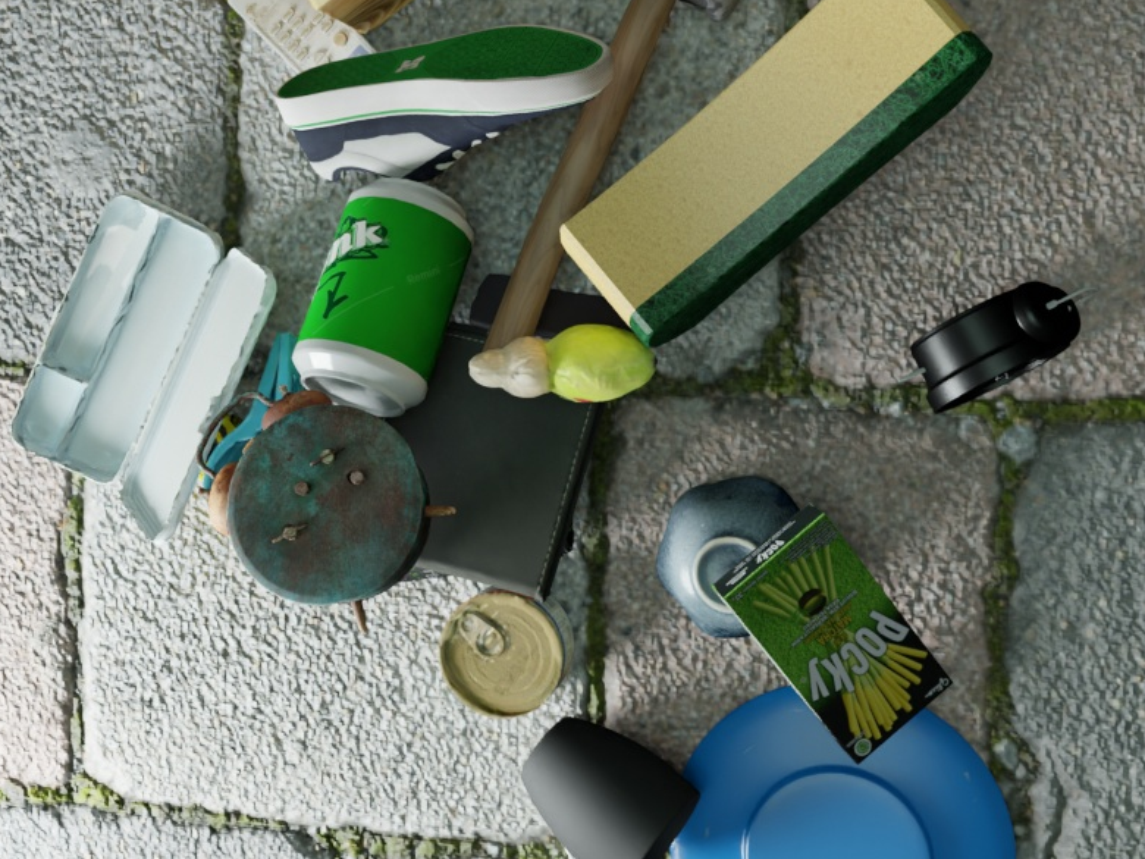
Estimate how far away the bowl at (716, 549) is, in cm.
87.1
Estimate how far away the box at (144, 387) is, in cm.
94.8
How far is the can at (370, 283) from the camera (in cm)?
87.4
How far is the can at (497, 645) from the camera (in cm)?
91.3
